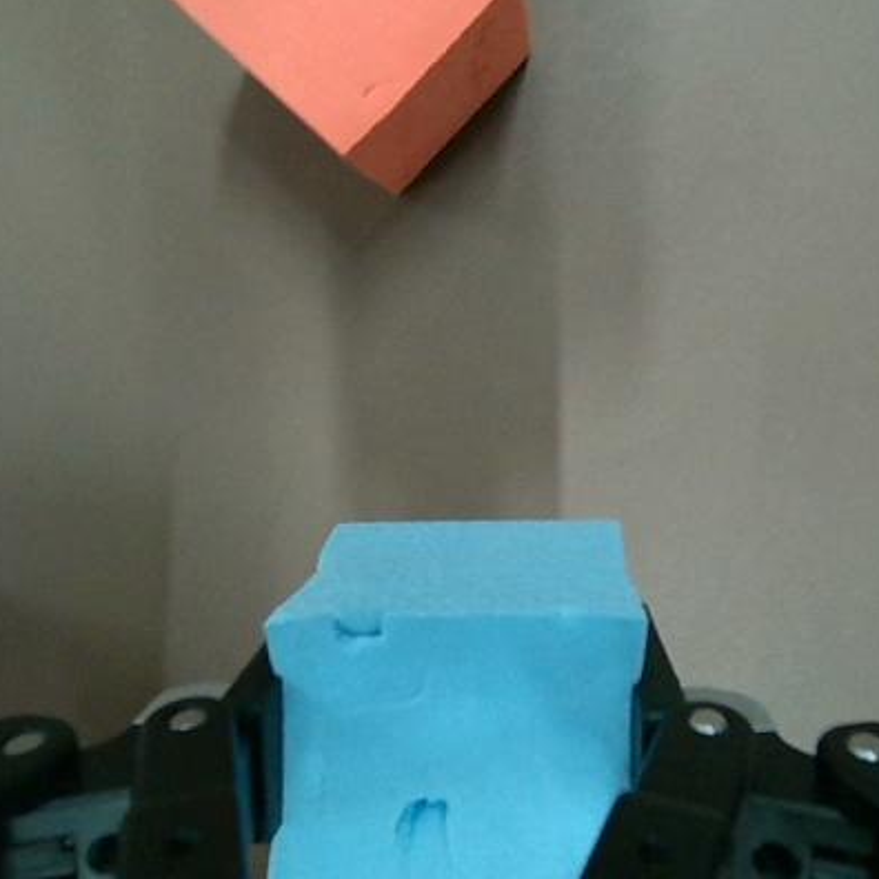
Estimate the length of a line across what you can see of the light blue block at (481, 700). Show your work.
True size ≈ 5.2 cm
Edge pixels: (285, 700), (631, 700)
Size in the image = 631 − 285 = 346 px
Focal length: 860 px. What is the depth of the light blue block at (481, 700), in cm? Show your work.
Depth = focal length × true size ÷ size in the image = 860 × 5.2 ÷ 346 = 12.9 cm
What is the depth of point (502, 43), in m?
0.23
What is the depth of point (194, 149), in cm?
26.0
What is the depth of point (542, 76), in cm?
25.6
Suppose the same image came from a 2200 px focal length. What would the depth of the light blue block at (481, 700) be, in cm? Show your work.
Depth = focal length × true size ÷ size in the image = 2200 × 5.2 ÷ 346 = 33.1 cm
